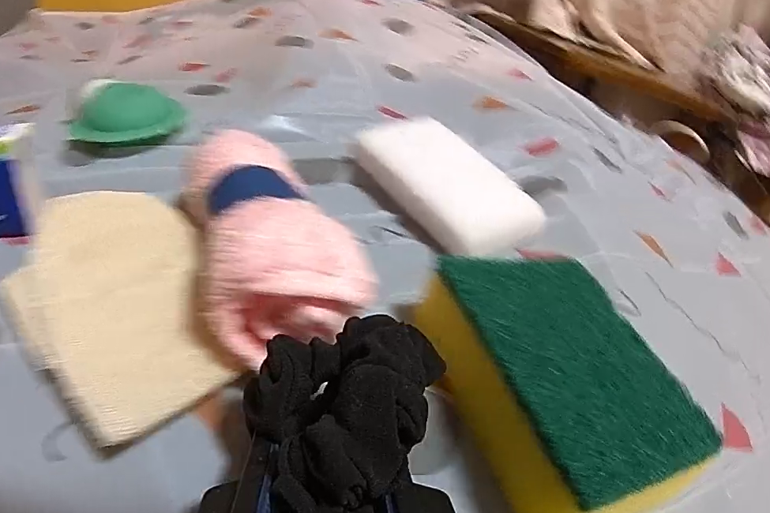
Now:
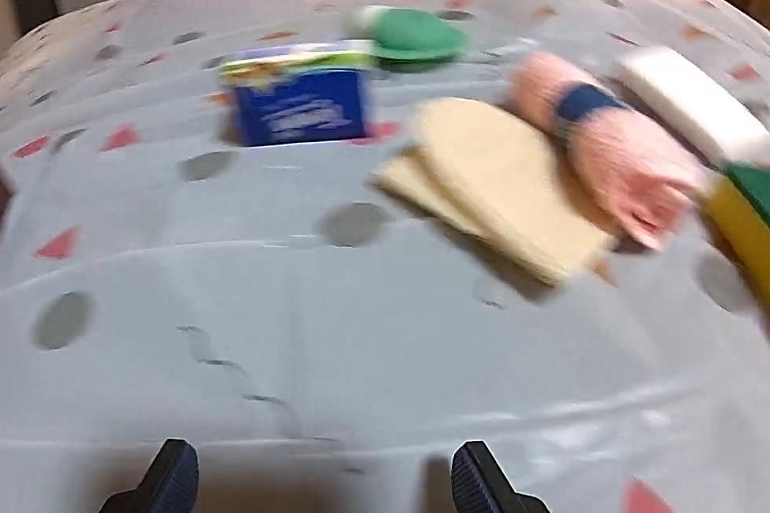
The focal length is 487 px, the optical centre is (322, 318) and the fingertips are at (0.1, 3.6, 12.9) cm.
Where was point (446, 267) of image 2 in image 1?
[26, 404]
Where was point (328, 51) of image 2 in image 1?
out of view
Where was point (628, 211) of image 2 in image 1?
[252, 339]
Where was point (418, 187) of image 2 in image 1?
[21, 304]
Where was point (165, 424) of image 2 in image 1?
out of view
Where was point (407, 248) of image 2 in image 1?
out of view
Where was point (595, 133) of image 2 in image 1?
[221, 235]
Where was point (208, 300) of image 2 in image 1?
out of view
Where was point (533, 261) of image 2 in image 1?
[86, 412]
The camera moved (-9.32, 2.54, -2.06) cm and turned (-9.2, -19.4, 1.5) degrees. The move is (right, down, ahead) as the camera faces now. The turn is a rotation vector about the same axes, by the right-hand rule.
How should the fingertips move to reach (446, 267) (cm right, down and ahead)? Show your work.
Match in image 1: (26, 404)
Lens distortion: too large to triangulate
Estimated depth ≈ 18.0 cm
Right of the camera = (x − centre x) × depth / focal length = (446 − 322) × 18.0 / 487 = 4.6 cm
Down from the camera = (y − centre y) × depth / focal length = (267 − 318) × 18.0 / 487 = -1.9 cm
From the fingertips = (right, down, depth) − fingertips = (4.6, -1.9, 18.0) − (0.1, 3.6, 12.9) = (4.5, -5.5, 5.1) cm
Between the fingers? no
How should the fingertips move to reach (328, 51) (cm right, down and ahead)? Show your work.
Match in image 1: out of view, so can't triangulate
Estimated depth ≈ 20.9 cm
Right of the camera ≈ 0.3 cm
Down from the camera ≈ -12.8 cm
From the fingertips = (right, down, depth) − fingertips = (0.3, -12.8, 20.9) − (0.1, 3.6, 12.9) = (0.2, -16.4, 8.0) cm
Between the fingers? no
